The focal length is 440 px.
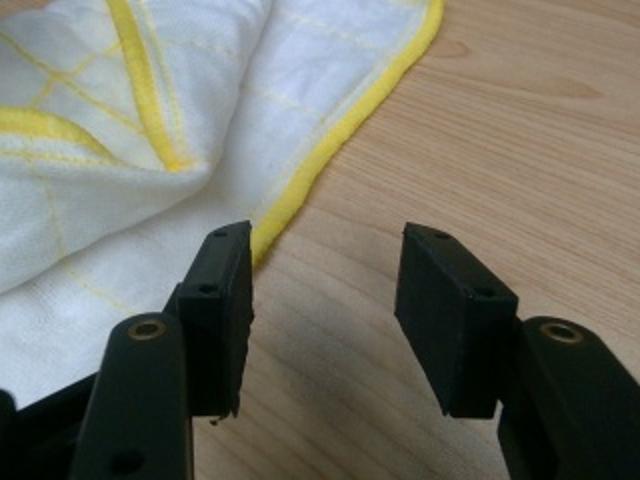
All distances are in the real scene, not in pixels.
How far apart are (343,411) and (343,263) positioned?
1.68 inches

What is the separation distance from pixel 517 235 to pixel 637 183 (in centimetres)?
4.9

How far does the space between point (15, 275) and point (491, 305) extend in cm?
11.9

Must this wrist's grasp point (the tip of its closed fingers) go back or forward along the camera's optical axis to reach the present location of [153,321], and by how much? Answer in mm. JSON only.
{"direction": "back", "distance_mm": 44}

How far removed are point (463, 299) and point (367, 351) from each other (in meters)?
0.053

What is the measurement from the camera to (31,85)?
0.139 meters

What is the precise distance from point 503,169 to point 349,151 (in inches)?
2.08

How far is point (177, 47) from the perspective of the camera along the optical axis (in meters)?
0.142

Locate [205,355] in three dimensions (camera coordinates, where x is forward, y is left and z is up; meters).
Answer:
(0.071, 0.019, -0.019)

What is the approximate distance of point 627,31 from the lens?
195 mm

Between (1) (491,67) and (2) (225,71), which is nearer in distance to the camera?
(2) (225,71)

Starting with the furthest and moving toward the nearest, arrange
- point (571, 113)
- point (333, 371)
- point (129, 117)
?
point (571, 113) > point (129, 117) > point (333, 371)

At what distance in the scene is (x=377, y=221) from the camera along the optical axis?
0.465ft

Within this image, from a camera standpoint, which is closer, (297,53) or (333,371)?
(333,371)

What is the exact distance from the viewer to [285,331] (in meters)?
0.122

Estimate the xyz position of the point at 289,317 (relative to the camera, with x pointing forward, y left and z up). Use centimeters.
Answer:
(12.4, 0.9, -2.2)

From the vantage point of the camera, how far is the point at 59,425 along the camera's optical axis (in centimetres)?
6.0

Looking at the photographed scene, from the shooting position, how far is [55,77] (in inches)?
5.63

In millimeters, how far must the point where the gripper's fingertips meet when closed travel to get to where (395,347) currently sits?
32

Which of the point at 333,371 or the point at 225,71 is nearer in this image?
the point at 333,371

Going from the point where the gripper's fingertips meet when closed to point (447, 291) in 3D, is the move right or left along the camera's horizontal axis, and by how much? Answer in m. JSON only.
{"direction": "right", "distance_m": 0.023}

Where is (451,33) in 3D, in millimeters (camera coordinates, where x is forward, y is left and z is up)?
(191, -56, 89)

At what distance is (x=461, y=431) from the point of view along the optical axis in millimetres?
111

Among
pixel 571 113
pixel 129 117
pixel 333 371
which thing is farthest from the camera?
pixel 571 113

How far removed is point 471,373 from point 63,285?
112 millimetres

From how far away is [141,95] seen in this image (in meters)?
0.132

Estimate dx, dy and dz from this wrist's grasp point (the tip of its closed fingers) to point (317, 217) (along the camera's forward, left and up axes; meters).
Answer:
(0.029, 0.000, 0.014)
